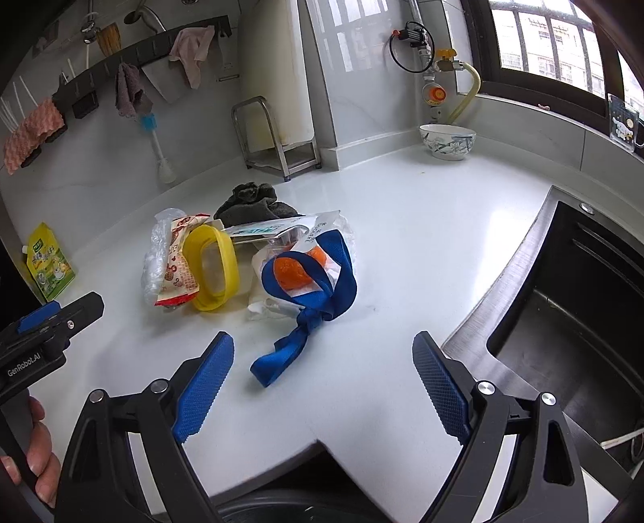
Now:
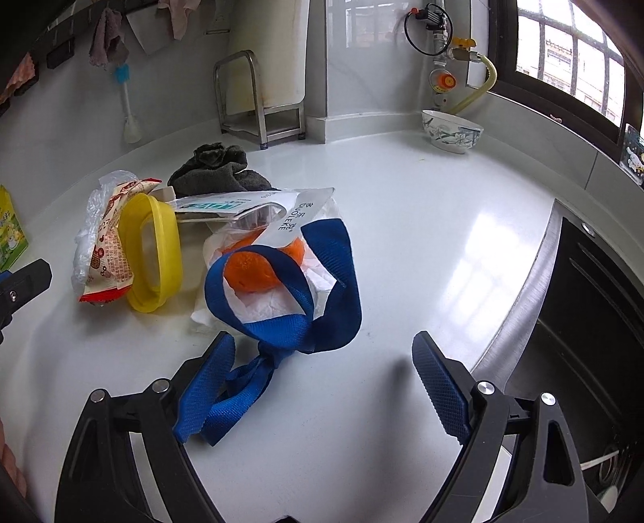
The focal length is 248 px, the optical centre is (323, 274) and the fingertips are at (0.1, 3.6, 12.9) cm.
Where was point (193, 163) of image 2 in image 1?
[234, 200]
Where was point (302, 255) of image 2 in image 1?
[324, 259]
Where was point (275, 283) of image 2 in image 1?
[306, 281]
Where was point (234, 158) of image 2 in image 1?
[266, 194]
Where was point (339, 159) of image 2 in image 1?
[352, 183]
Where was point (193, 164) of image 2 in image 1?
[234, 200]
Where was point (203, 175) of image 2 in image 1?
[244, 208]
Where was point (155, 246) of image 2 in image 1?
[217, 262]
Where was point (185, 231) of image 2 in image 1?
[238, 250]
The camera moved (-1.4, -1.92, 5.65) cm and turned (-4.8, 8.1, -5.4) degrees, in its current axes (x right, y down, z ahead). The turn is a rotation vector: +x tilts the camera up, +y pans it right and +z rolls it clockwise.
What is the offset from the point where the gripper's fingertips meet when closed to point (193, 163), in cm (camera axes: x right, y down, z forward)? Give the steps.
Same point in image 1: (234, 200)
Lens distortion: too large to triangulate
Estimated depth ≈ 18.6 cm
Right of the camera ≈ -11.8 cm
Down from the camera ≈ -10.0 cm
Offset = (right, down, depth) - fingertips = (-11.8, -10.0, 18.6) - (0.1, 3.6, 12.9) = (-11.9, -13.6, 5.7) cm
Between the fingers? no
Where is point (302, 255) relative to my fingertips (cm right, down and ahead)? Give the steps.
Same point in image 1: (324, 259)
Lens distortion: small
Corrected for the turn = (324, 259) rotated by (4.8, -8.1, 5.4) degrees = (291, 236)
Shift in y = 236 - 255 = -19 px
Pixels from centre = 236 - 274 = -38 px
Depth = (focal length · move down - pixels from centre · move ahead) / shift = (248 · (-1.92) - (-38) · 5.65) / (-19) = (-476.16 - (-214.7)) / (-19) = -261.46 / (-19) = 13.8 cm
Right of the camera = (x - centre x) · depth / focal length = (302 - 323) · 13.8 / 248 = -1.2 cm
Down from the camera = (y - centre y) · depth / focal length = (255 - 274) · 13.8 / 248 = -1.1 cm
Offset = (right, down, depth) - fingertips = (-1.2, -1.1, 13.8) - (0.1, 3.6, 12.9) = (-1.3, -4.7, 0.9) cm
Between the fingers? no
